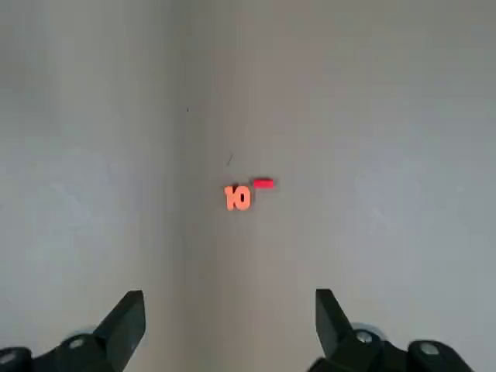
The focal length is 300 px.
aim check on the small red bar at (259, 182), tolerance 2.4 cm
Nope.
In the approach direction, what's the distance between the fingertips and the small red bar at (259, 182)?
Still 31.9 cm.
